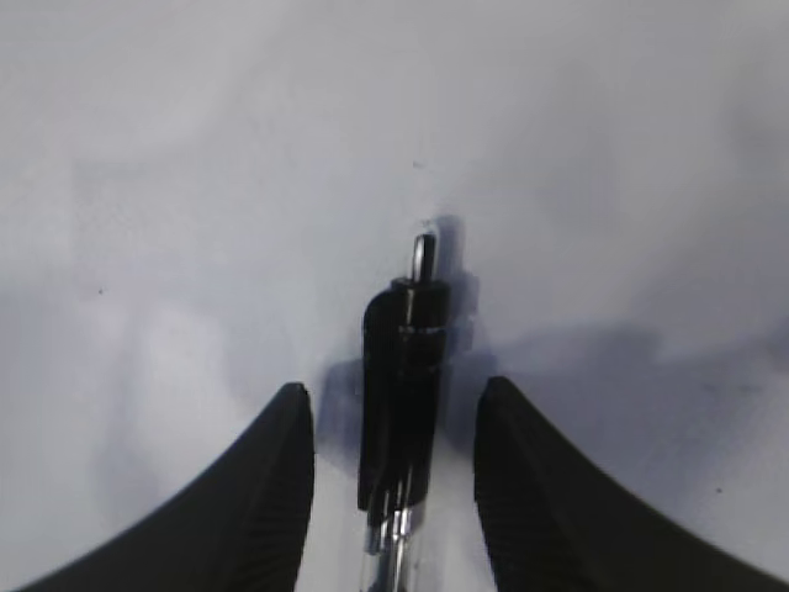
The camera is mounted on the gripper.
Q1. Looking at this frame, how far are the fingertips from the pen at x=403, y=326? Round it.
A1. Looks like 2 cm.

